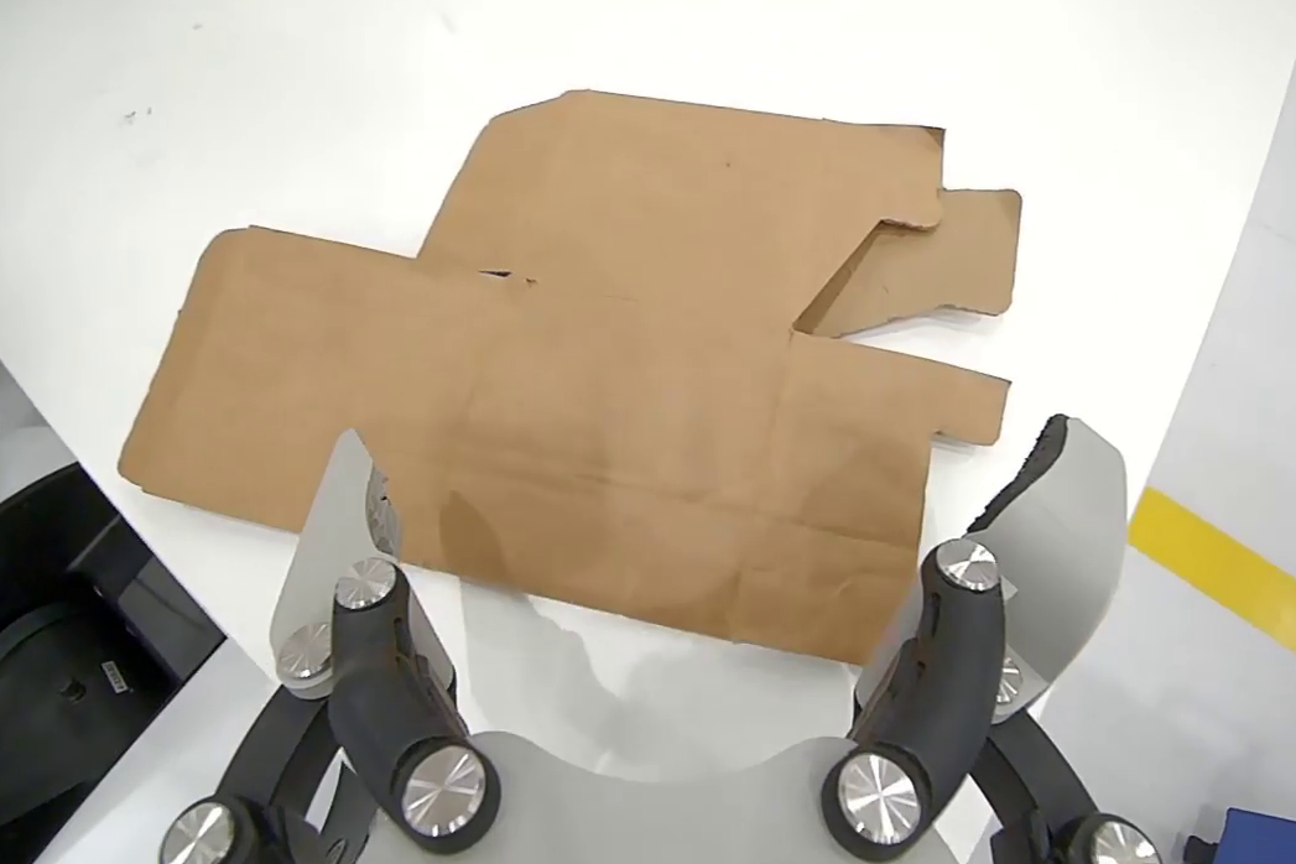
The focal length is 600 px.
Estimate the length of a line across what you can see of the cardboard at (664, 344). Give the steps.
Actual span ≈ 23.8 cm
Opposite edges: (217, 237), (999, 425)
Span in the image = √((999 - 217)² + (425 - 237)²) = 804 px
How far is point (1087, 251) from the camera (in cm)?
17.1
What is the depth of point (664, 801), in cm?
5.8
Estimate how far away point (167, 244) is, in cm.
19.1
